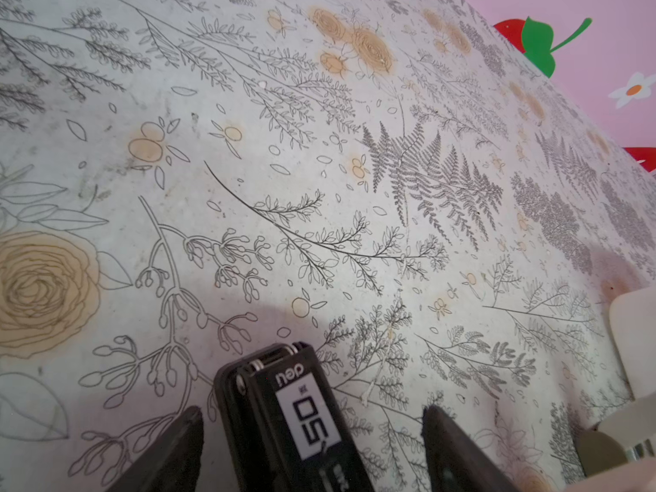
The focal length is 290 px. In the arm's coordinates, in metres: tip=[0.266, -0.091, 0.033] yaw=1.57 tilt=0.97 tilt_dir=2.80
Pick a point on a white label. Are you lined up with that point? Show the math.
White label: at (307, 416)
Where the gripper would land if lowered straight down: (312, 423)
Offset right in the picture ≈ -0.006 m
Offset up in the picture ≈ 0.002 m
Picture right, in the arm's axes = (cos(yaw), sin(yaw)) = (cos(1.57), sin(1.57)) = (0.001, 1.000)
Picture up, in the arm's axes = (-sin(yaw), cos(yaw)) = (-1.000, 0.001)
Move = offset right × picture right + offset up × picture up = -0.006 × (0.001, 1.000) + 0.002 × (-1.000, 0.001) = (-0.002, -0.006) m
New position = tip + move = (0.266, -0.091) + (-0.002, -0.006) = (0.264, -0.097) m
Length of the move = √((-0.002)² + (-0.006)²) = 0.006 m
Lined up (within 0.02 m)? 0.006 < 0.02, so yes
